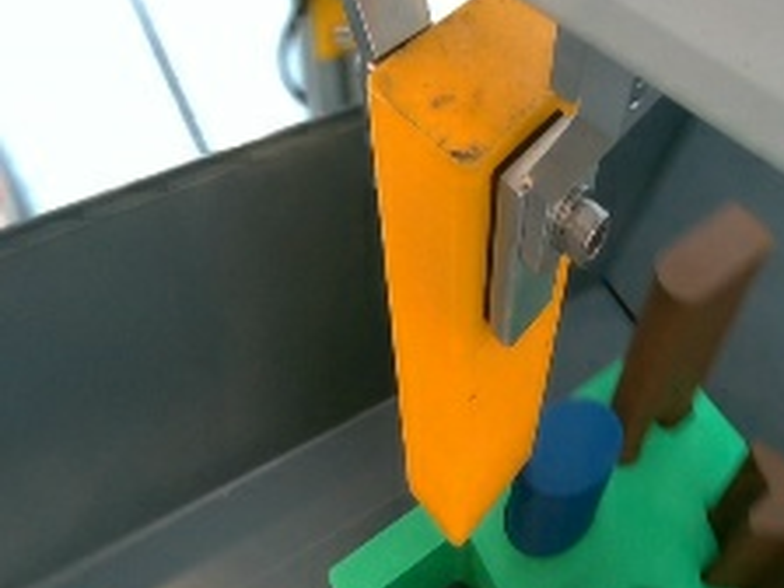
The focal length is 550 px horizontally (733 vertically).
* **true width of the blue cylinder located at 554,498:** 0.034 m.
